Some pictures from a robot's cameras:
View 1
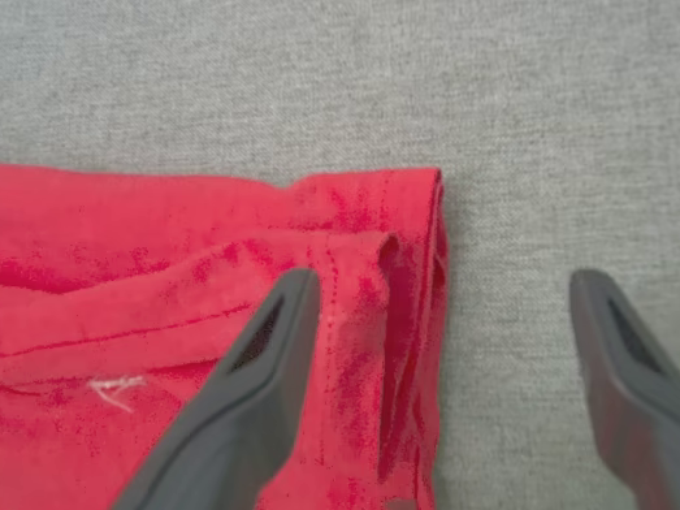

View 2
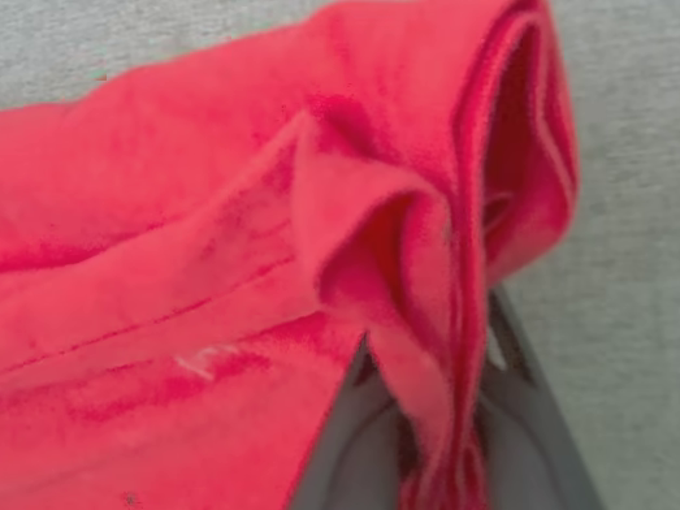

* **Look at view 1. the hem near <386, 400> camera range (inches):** 5.8
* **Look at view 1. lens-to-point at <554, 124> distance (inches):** 6.4
